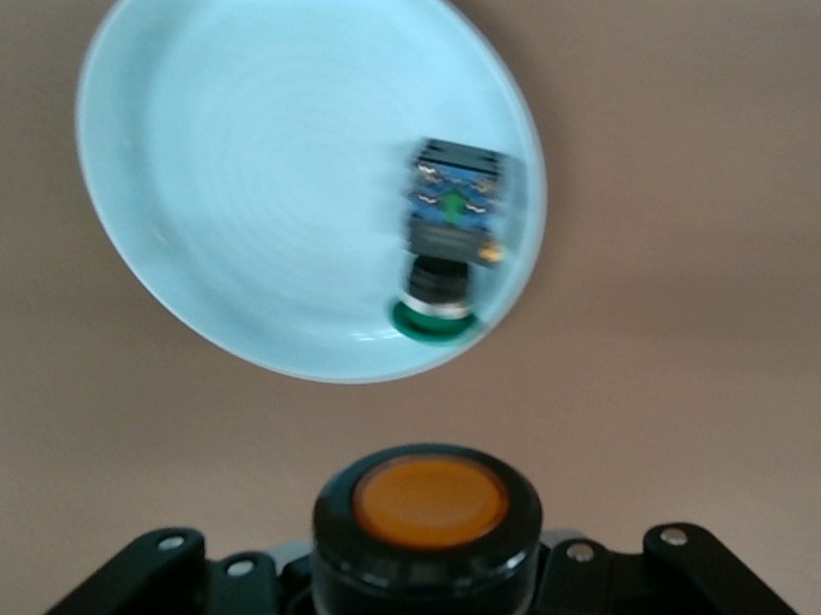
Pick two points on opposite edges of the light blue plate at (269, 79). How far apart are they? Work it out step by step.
Actual size ≈ 18.6 cm
Edge pixels: (118, 4), (506, 314)
Size in the image = √((506 − 118)² + (314 − 4)²) = 497 px
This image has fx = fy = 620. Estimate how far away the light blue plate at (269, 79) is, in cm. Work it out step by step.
Depth = focal length × actual size / size in the image = 620 × 18.6 / 497 = 23.2 cm
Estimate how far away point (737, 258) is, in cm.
26.6
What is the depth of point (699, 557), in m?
0.109
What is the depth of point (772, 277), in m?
0.268
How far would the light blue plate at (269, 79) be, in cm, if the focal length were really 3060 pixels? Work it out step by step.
Depth = focal length × actual size / size in the image = 3060 × 18.6 / 497 = 114.5 cm
